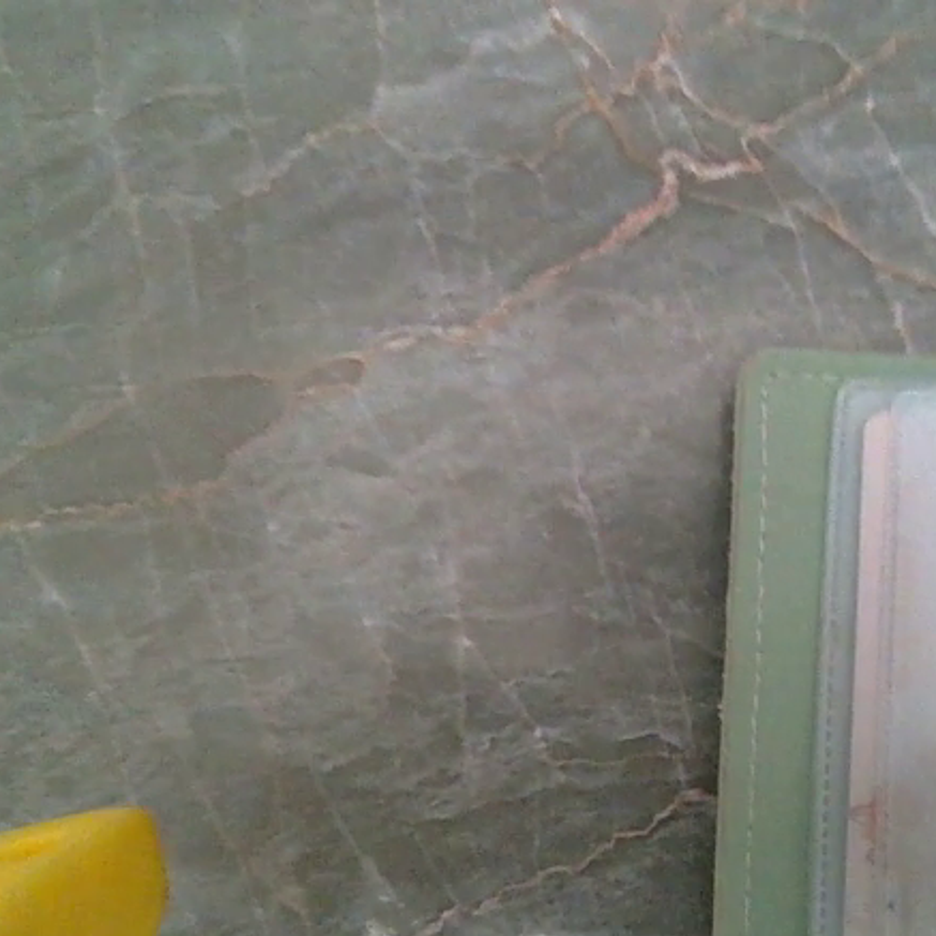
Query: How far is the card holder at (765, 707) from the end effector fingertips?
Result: That's about 38 mm.
